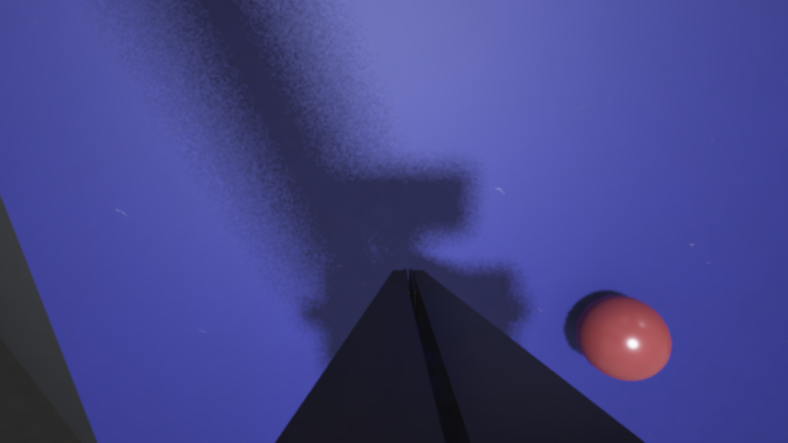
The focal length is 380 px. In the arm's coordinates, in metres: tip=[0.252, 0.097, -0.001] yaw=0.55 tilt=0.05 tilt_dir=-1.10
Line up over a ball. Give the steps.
Ball: at (623, 337)
Going straight down, the gripper lands at: (400, 238)
Offset right in the image ~ 0.104 m
Offset up in the image ~ -0.038 m
Image right, in the arm's axes = (cos(yaw), sin(yaw)) = (cos(0.55), sin(0.55)) = (0.853, 0.523)
Image up, in the arm's axes = (-sin(yaw), cos(yaw)) = (-0.523, 0.853)
Move = offset right * image right + offset up * image up = 0.104 * (0.853, 0.523) + (-0.038) * (-0.523, 0.853) = (0.109, 0.022) m
Goal = tip + move = (0.252, 0.097) + (0.109, 0.022) = (0.361, 0.119) m
Length of the move = sqrt(0.109**2 + 0.022**2) = 0.111 m
Already lined up (within 0.02 m)? 0.111 >= 0.02, so no
